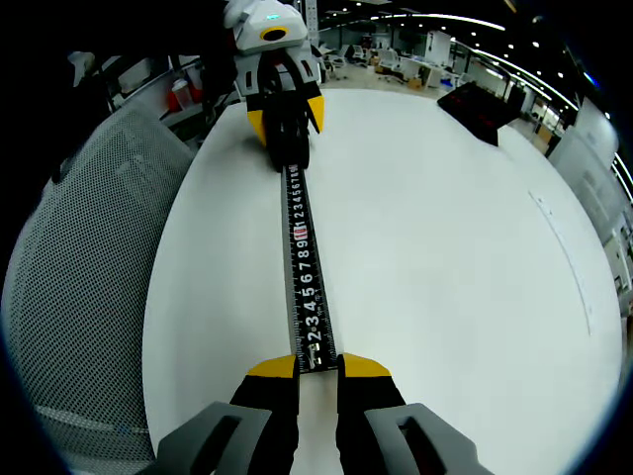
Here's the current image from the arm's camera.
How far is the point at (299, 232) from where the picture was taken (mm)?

170

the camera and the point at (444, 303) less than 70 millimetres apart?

No

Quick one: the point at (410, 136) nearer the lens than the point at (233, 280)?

No

